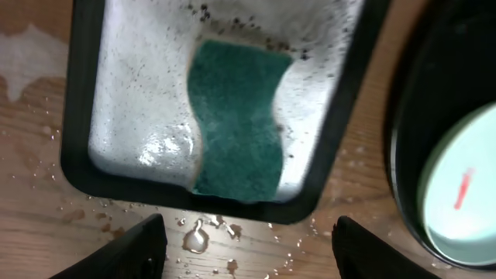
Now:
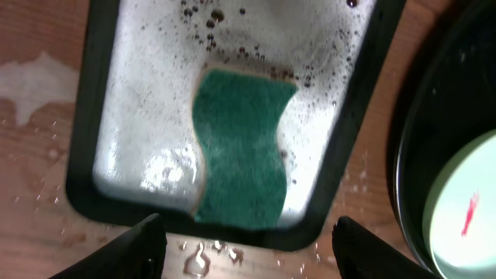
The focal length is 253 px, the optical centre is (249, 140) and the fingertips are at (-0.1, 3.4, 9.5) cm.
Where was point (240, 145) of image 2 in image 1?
[236, 118]
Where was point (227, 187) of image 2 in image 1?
[224, 161]
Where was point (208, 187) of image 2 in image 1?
[205, 161]
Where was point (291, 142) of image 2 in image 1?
[287, 116]
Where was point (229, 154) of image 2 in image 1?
[225, 128]
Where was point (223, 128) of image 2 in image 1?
[219, 101]
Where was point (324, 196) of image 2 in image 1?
[320, 170]
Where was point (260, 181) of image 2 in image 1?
[256, 155]
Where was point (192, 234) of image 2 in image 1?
[190, 208]
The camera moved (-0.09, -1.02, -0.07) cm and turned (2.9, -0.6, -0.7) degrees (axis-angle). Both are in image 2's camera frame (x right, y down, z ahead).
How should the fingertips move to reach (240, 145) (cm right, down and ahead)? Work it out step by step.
In image 1: (236, 118)
Lens distortion: small
Corrected for the turn = (236, 118) rotated by (-2.9, 0.6, 0.7) degrees = (239, 131)
Parallax in y = 131 - 145 = -14 px
Pixels from centre = 131 - 140 = -9 px
Depth = (focal length × move down - pixels from centre × move ahead) / parallax = (253 × (-1.02) - (-9) × (-0.07)) / (-14) = (-258.06 - 0.63) / (-14) = -258.69 / (-14) = 18.5 cm
Right of the camera = (x - centre x) × depth / focal length = (240 - 249) × 18.5 / 253 = -0.7 cm
Down from the camera = (y - centre y) × depth / focal length = (145 - 140) × 18.5 / 253 = 0.4 cm
Offset = (right, down, depth) - fingertips = (-0.7, 0.4, 18.5) - (-0.1, 3.4, 9.5) = (-0.6, -3.0, 9.0) cm
Would closing now pinch that exact spot? no
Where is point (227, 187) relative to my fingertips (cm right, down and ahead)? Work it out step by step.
In image 1: (224, 161)
Lens distortion: small
Corrected for the turn = (224, 161) rotated by (-2.9, 0.6, 0.7) degrees = (226, 174)
Parallax in y = 174 - 187 = -13 px
Pixels from centre = 174 - 140 = 34 px
Depth = (focal length × move down - pixels from centre × move ahead) / parallax = (253 × (-1.02) - 34 × (-0.07)) / (-13) = (-258.06 - (-2.38)) / (-13) = -255.68 / (-13) = 19.7 cm
Right of the camera = (x - centre x) × depth / focal length = (227 - 249) × 19.7 / 253 = -1.7 cm
Down from the camera = (y - centre y) × depth / focal length = (187 - 140) × 19.7 / 253 = 3.7 cm
Offset = (right, down, depth) - fingertips = (-1.7, 3.7, 19.7) - (-0.1, 3.4, 9.5) = (-1.6, 0.3, 10.2) cm
Would closing now pinch that exact spot? no
